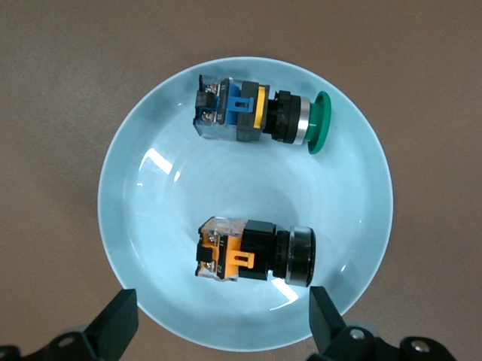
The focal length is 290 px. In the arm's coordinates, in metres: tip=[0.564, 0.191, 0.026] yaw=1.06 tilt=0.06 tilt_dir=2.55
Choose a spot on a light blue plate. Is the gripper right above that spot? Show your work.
Light blue plate: pixel (157, 226)
Where the gripper would land: (228, 272)
Offset right in the picture ≈ -0.047 m
Offset up in the picture ≈ 0.033 m
Picture right, in the arm's axes = (cos(yaw), sin(yaw)) = (cos(1.06), sin(1.06)) = (0.489, 0.872)
Picture up, in the arm's axes = (-sin(yaw), cos(yaw)) = (-0.872, 0.489)
Move = offset right · picture right + offset up · picture up = -0.047 · (0.489, 0.872) + 0.033 · (-0.872, 0.489) = (-0.052, -0.025) m
New position = tip + move = (0.564, 0.191) + (-0.052, -0.025) = (0.512, 0.166) m
Distance to move = √((-0.052)² + (-0.025)²) = 0.058 m
Lined up (within 0.02 m)? 0.058 ≥ 0.02, so no
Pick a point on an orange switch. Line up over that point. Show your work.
Orange switch: pixel (252, 253)
Where the gripper would land: (228, 272)
Offset right in the picture ≈ 0.016 m
Offset up in the picture ≈ 0.023 m
Picture right, in the arm's axes = (cos(yaw), sin(yaw)) = (cos(1.06), sin(1.06)) = (0.489, 0.872)
Picture up, in the arm's axes = (-sin(yaw), cos(yaw)) = (-0.872, 0.489)
Move = offset right · picture right + offset up · picture up = 0.016 · (0.489, 0.872) + 0.023 · (-0.872, 0.489) = (-0.012, 0.025) m
New position = tip + move = (0.564, 0.191) + (-0.012, 0.025) = (0.552, 0.216) m
Distance to move = √((-0.012)² + 0.025²) = 0.028 m
Lined up before moving (within 0.02 m)? 0.028 ≥ 0.02, so no
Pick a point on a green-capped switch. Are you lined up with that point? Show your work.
Green-capped switch: pixel (260, 119)
Where the gripper would land: (228, 272)
Offset right in the picture ≈ 0.021 m
Offset up in the picture ≈ 0.098 m
Picture right, in the arm's axes = (cos(yaw), sin(yaw)) = (cos(1.06), sin(1.06)) = (0.489, 0.872)
Picture up, in the arm's axes = (-sin(yaw), cos(yaw)) = (-0.872, 0.489)
Move = offset right · picture right + offset up · picture up = 0.021 · (0.489, 0.872) + 0.098 · (-0.872, 0.489) = (-0.075, 0.066) m
New position = tip + move = (0.564, 0.191) + (-0.075, 0.066) = (0.489, 0.257) m
Distance to move = √((-0.075)² + 0.066²) = 0.100 m
Lined up (within 0.02 m)? 0.100 ≥ 0.02, so no
